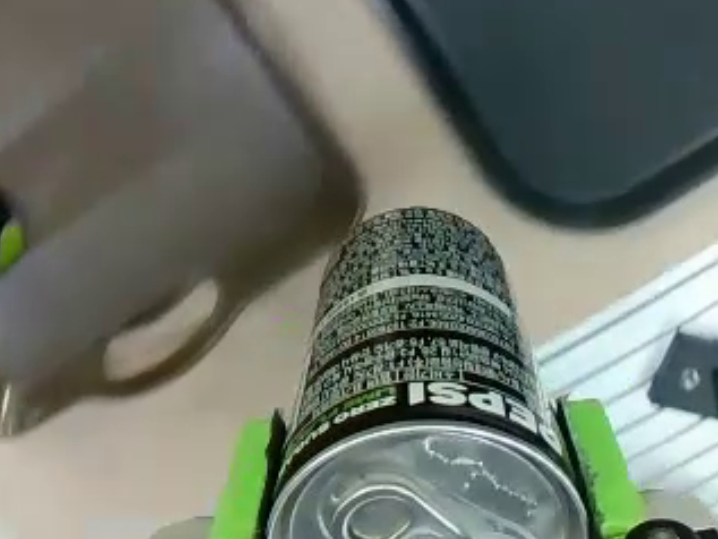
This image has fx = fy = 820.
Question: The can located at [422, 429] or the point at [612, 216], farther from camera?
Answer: The point at [612, 216].

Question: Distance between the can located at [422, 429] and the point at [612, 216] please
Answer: 29.4 cm.

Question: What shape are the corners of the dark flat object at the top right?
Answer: Rounded

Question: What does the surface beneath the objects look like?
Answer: A plain, pale beige surface

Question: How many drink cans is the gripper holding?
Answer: The gripper is holding one can.

